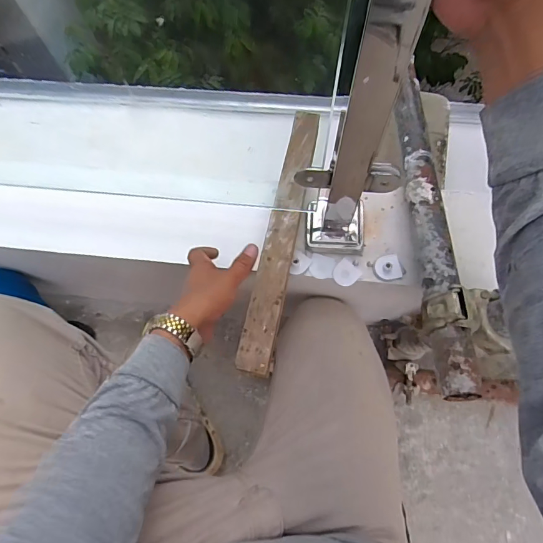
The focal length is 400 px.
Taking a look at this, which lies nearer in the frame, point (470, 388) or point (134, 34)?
point (470, 388)

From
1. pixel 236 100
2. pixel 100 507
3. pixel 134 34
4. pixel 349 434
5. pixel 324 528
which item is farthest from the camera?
pixel 134 34

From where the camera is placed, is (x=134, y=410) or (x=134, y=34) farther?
(x=134, y=34)

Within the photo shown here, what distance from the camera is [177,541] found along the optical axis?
382 mm

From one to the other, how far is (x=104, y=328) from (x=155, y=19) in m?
2.297

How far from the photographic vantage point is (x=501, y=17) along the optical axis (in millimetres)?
217

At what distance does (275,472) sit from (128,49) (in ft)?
7.320

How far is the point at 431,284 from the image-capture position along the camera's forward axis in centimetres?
51.2

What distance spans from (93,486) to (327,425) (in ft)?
0.974

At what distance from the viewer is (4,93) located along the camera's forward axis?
3.969 feet

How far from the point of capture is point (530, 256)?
0.222 metres

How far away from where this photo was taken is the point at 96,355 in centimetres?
47.8

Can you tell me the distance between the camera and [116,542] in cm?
30.1

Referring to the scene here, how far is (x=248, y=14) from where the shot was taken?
7.401 feet

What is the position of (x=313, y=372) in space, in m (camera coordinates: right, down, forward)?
(0.058, 0.142, 0.564)

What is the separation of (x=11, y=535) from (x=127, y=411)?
0.347 ft

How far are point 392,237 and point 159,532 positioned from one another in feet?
1.536

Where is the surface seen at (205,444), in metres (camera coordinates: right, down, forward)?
(-0.118, 0.309, 0.717)

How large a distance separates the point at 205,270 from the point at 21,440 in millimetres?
235

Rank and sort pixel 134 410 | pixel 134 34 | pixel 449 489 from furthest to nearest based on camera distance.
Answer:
1. pixel 134 34
2. pixel 449 489
3. pixel 134 410

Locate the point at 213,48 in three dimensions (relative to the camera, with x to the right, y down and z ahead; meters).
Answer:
(-0.340, -1.309, 2.355)

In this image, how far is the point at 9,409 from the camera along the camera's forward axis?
35.4 cm

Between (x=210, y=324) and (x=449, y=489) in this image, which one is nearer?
(x=210, y=324)
